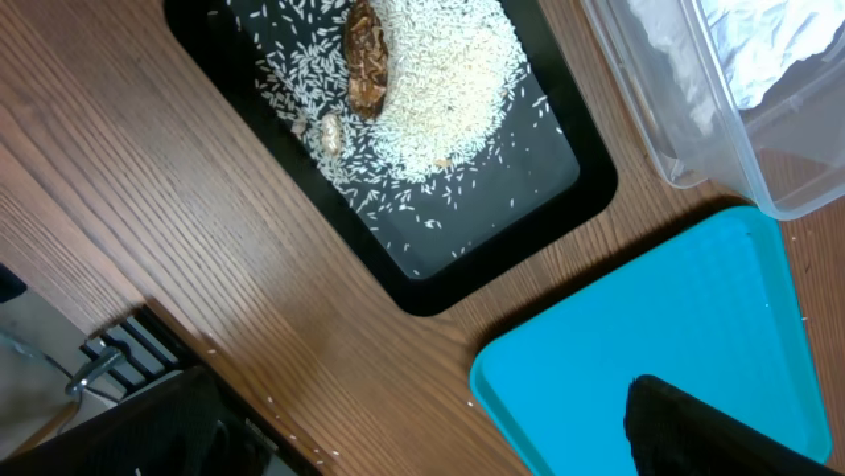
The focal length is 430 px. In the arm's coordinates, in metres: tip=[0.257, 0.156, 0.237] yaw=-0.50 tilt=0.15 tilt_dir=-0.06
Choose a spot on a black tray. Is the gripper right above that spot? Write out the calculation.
Black tray: at (556, 179)
Going straight down, the gripper lands at: (380, 160)
Error right in the picture ~ 0.136 m
Error up in the picture ~ -0.018 m
Picture right, in the arm's axes = (cos(yaw), sin(yaw)) = (cos(-0.50), sin(-0.50)) = (0.878, -0.479)
Picture up, in the arm's axes = (-sin(yaw), cos(yaw)) = (0.479, 0.878)
Move = error right * picture right + error up * picture up = 0.136 * (0.878, -0.479) + (-0.018) * (0.479, 0.878) = (0.111, -0.081) m
Target = tip + move = (0.257, 0.156) + (0.111, -0.081) = (0.368, 0.075) m
Length of the move = sqrt(0.111**2 + (-0.081)**2) = 0.137 m
Lined up (within 0.02 m)? 0.137 >= 0.02, so no
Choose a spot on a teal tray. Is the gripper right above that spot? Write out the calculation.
Teal tray: at (688, 317)
Going straight down, the gripper lands at: (380, 160)
Error right in the picture ~ 0.289 m
Error up in the picture ~ -0.159 m
Picture right, in the arm's axes = (cos(yaw), sin(yaw)) = (cos(-0.50), sin(-0.50)) = (0.878, -0.479)
Picture up, in the arm's axes = (-sin(yaw), cos(yaw)) = (0.479, 0.878)
Move = error right * picture right + error up * picture up = 0.289 * (0.878, -0.479) + (-0.159) * (0.479, 0.878) = (0.178, -0.278) m
Target = tip + move = (0.257, 0.156) + (0.178, -0.278) = (0.435, -0.122) m
Length of the move = sqrt(0.178**2 + (-0.278)**2) = 0.330 m
Lined up (within 0.02 m)? 0.330 >= 0.02, so no
